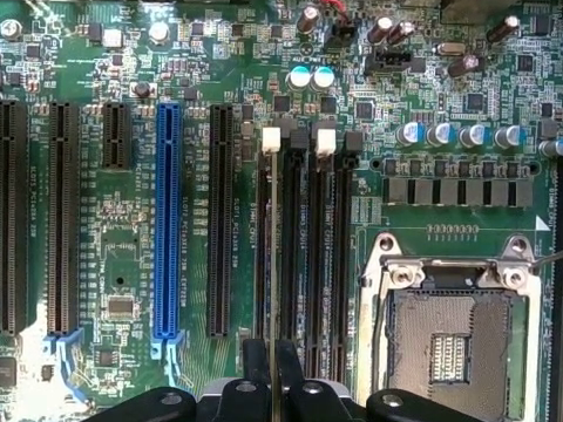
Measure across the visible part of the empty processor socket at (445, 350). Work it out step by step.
Physical size: about 5.0 cm
Opposite edges: (389, 344), (507, 358)
Size in the image = sqrt((507 - 389)^2 + (358 - 344)^2) = 119 px
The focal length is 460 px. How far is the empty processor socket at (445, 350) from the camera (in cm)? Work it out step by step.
Depth = focal length * physical size / size in the image = 460 * 5.0 / 119 = 19.3 cm
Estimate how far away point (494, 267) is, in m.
0.186
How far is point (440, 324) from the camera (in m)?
0.187
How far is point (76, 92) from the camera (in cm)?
18.3
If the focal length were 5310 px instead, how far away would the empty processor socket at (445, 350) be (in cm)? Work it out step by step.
Depth = focal length * physical size / size in the image = 5310 * 5.0 / 119 = 223.1 cm
